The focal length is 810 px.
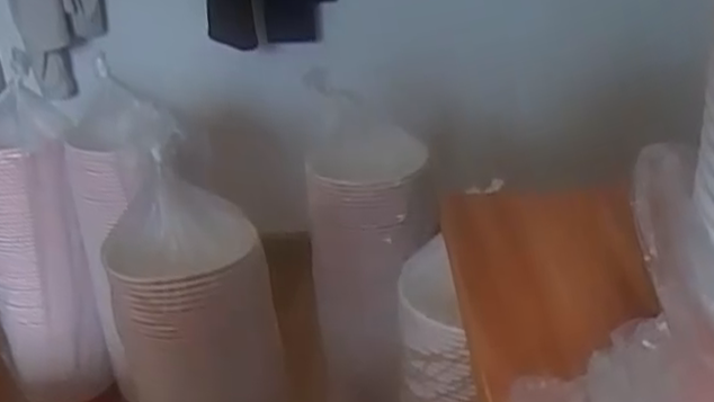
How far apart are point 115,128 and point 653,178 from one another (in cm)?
105.9

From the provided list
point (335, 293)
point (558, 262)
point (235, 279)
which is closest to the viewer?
point (558, 262)

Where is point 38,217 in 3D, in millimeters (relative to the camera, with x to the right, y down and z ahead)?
(-486, 26, 1244)

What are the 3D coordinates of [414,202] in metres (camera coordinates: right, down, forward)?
(0.073, 0.002, 1.025)

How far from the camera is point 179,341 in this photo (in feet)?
2.849

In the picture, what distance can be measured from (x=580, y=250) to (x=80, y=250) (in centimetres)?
86.2

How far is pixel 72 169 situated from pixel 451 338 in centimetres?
69.7

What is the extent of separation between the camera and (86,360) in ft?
4.281

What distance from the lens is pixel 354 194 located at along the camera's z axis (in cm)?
106.3

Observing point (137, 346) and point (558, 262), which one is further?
point (137, 346)

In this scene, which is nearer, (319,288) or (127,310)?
(127,310)

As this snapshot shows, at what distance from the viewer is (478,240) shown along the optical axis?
635mm

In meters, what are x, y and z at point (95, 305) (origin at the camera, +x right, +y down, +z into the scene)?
(-0.413, 0.165, 1.281)

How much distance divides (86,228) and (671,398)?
1.071 meters

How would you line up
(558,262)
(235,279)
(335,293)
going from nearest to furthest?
1. (558,262)
2. (235,279)
3. (335,293)

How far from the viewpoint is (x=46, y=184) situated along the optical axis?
1215 millimetres

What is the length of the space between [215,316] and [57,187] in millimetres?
498

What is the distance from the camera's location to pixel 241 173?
1.525m

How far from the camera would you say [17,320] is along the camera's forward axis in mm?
1301

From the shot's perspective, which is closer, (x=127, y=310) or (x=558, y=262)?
(x=558, y=262)

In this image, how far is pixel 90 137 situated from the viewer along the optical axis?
49.84 inches

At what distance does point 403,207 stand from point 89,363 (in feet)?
2.005

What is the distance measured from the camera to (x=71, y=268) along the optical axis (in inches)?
49.60
